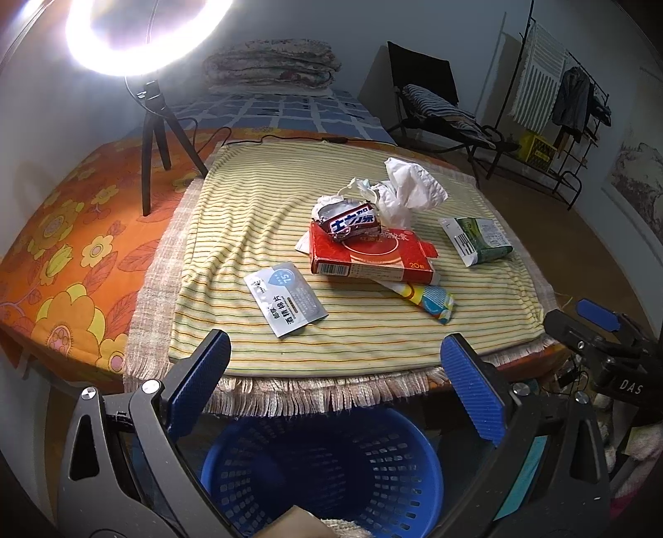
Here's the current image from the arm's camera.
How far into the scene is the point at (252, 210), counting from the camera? Around 33.1 centimeters.
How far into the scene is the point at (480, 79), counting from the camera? Around 148.5 centimeters.
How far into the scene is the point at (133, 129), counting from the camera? Around 65.5 centimeters.
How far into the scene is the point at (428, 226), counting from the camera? Around 39.8 centimeters.
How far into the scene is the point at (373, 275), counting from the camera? Around 26.8 centimeters.
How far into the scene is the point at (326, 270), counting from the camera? Around 25.9 centimeters.
